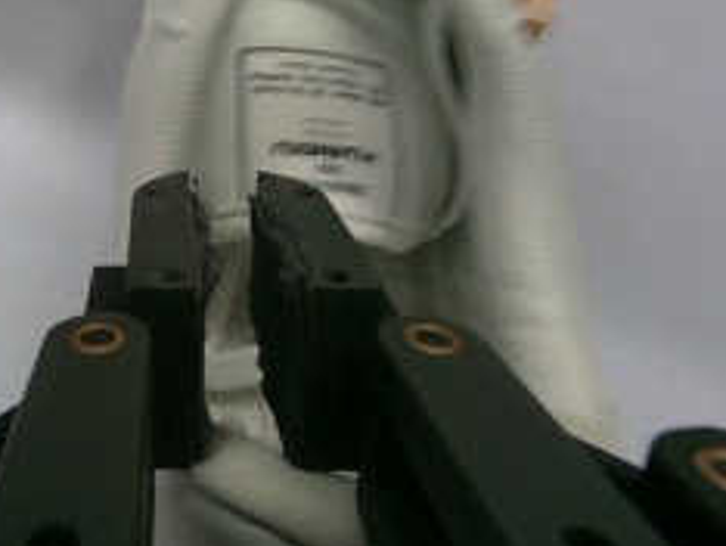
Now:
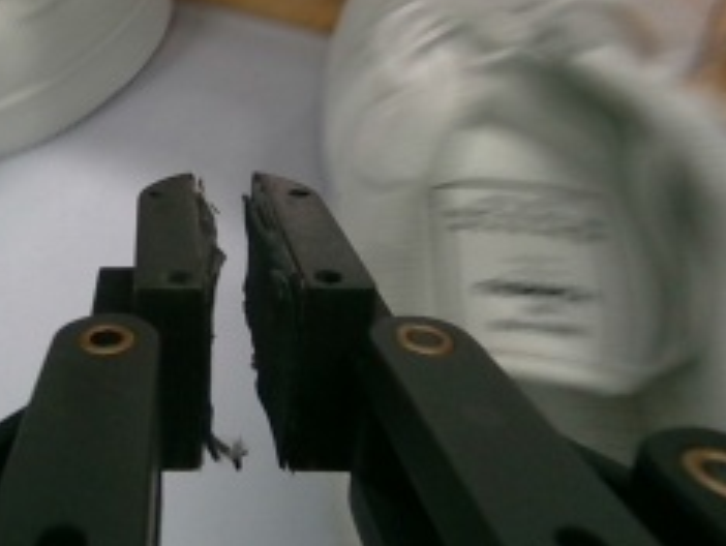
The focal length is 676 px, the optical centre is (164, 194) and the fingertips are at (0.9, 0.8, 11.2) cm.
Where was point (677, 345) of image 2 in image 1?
[459, 207]
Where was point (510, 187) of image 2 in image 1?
[309, 55]
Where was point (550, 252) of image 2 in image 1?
[343, 116]
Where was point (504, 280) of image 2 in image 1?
[301, 141]
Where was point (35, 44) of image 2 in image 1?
out of view
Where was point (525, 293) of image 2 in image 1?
[320, 153]
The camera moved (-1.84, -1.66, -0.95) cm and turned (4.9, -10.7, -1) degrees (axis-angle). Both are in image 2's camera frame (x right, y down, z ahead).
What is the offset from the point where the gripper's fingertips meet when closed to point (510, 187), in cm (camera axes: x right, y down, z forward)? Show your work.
In image 1: (309, 55)
Lens distortion: small
Corrected for the turn = (309, 55) rotated by (-4.9, 10.7, 1) degrees = (447, 112)
Shift in y = 112 − 187 = -75 px
Pixels from centre = 112 − 194 = -82 px
Depth = (focal length × move down − pixels from centre × move ahead) / shift = (676 × (-1.66) − (-82) × (-0.95)) / (-75) = (-1122.16 − 77.9) / (-75) = -1200.06 / (-75) = 16.0 cm
Right of the camera = (x − centre x) × depth / focal length = (510 − 164) × 16.0 / 676 = 8.2 cm
Down from the camera = (y − centre y) × depth / focal length = (187 − 194) × 16.0 / 676 = -0.2 cm
From the fingertips = (right, down, depth) − fingertips = (8.2, -0.2, 16.0) − (0.9, 0.8, 11.2) = (7.3, -1.0, 4.8) cm
If I closed now, would that point be between the fingertips? no
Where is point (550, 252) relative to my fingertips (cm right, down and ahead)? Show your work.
In image 1: (343, 116)
Lens distortion: small
Corrected for the turn = (343, 116) rotated by (-4.9, 10.7, 1) degrees = (486, 175)
Shift in y = 175 − 252 = -77 px
Pixels from centre = 175 − 194 = -19 px
Depth = (focal length × move down − pixels from centre × move ahead) / shift = (676 × (-1.66) − (-19) × (-0.95)) / (-77) = (-1122.16 − 18.05) / (-77) = -1140.21 / (-77) = 14.8 cm
Right of the camera = (x − centre x) × depth / focal length = (550 − 164) × 14.8 / 676 = 8.5 cm
Down from the camera = (y − centre y) × depth / focal length = (252 − 194) × 14.8 / 676 = 1.3 cm
From the fingertips = (right, down, depth) − fingertips = (8.5, 1.3, 14.8) − (0.9, 0.8, 11.2) = (7.6, 0.5, 3.6) cm
If I closed now, would that point be between the fingertips? no
